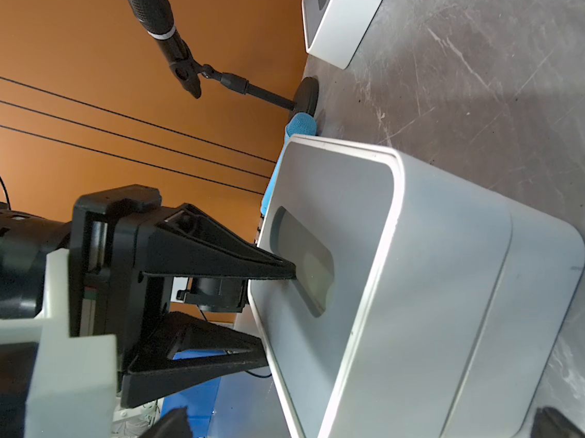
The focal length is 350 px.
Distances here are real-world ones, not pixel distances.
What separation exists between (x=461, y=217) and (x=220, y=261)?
4.83 inches

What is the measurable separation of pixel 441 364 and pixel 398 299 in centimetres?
4.1

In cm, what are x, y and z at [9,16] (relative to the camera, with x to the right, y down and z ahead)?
(-43.9, -30.0, 66.6)

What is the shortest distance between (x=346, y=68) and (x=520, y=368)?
46.4 centimetres

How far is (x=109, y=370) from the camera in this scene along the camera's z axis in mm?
117

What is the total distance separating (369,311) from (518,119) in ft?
0.578

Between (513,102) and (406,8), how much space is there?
0.742 ft

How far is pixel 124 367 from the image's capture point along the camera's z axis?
0.620 feet

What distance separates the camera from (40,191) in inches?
29.01

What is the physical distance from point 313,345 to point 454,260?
72 millimetres

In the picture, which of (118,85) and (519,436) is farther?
(118,85)

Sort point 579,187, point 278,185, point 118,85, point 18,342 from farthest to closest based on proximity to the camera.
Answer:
point 118,85 > point 278,185 > point 579,187 > point 18,342

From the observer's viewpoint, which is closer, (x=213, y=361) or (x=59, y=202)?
(x=213, y=361)

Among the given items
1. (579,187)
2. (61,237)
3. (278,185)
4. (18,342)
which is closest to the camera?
(18,342)

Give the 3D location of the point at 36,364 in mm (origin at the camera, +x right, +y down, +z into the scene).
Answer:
(-70, 39, 113)

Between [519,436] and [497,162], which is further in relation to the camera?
[497,162]

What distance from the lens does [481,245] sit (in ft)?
0.420

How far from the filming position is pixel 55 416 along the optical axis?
111 millimetres

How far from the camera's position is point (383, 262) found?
118 mm

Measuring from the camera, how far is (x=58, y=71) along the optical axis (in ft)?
2.286

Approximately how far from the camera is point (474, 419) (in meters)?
0.153

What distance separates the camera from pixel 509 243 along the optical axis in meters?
0.133

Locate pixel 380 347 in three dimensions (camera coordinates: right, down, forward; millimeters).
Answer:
(33, 45, 126)
